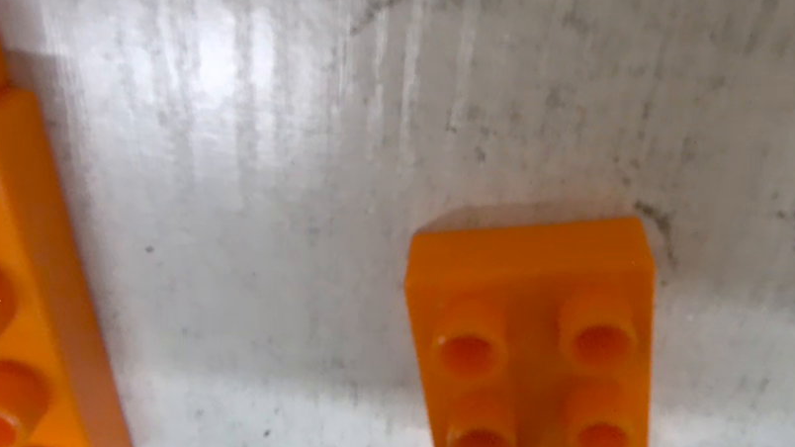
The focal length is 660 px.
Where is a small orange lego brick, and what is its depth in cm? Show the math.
Position in the image: (532, 305)
Edge pixels: (431, 424), (648, 408)
Size in pixels = sqrt((648 - 431)^2 + (424 - 408)^2) = 218 px
Actual size: about 3.0 cm
Distance = focal length * actual size / size in pixels = 660 * 3.0 / 218 = 9.1 cm
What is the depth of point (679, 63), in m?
0.085
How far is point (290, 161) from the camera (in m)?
0.089
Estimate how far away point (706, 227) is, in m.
0.096
